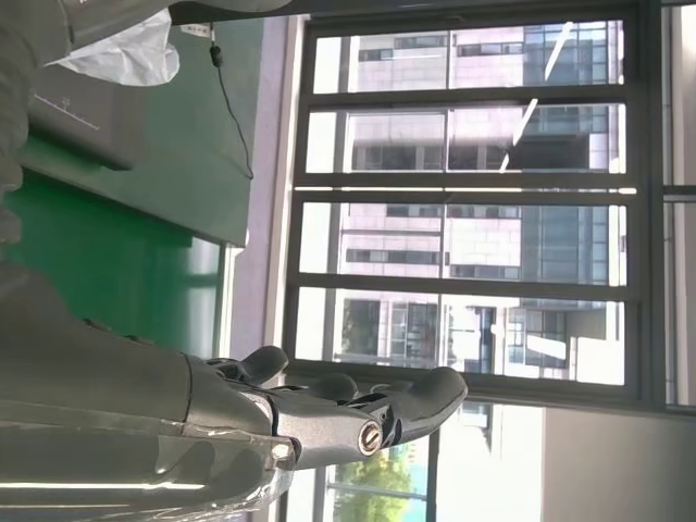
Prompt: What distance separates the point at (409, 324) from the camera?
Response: 2.70m

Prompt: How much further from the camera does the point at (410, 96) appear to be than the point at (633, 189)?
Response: 0.43m

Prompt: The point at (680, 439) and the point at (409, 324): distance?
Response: 1.37m

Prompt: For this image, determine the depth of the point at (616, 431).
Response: 2.20m

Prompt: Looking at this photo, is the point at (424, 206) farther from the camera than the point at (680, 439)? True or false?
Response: true

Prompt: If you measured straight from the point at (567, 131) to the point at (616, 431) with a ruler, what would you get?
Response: 1.62m

